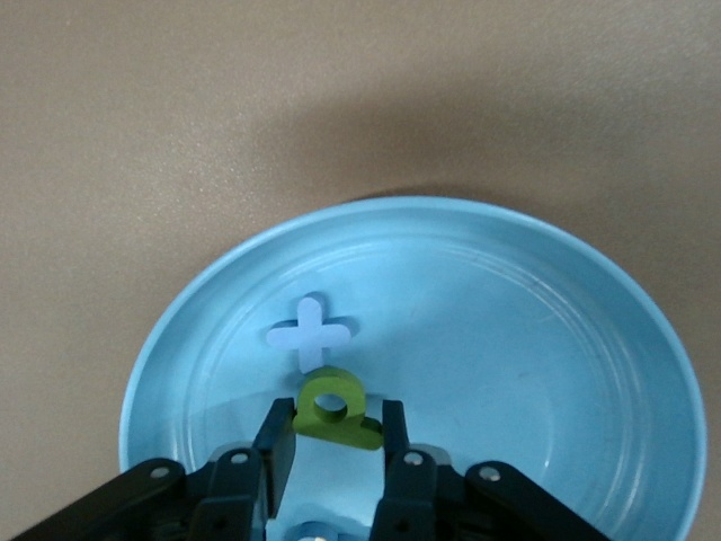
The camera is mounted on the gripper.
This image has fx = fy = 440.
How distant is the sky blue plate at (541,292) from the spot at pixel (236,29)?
13 centimeters
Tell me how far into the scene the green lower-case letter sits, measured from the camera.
16 centimeters
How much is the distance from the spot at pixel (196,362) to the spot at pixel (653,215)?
17 centimeters
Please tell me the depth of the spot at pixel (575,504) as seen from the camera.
17 centimeters
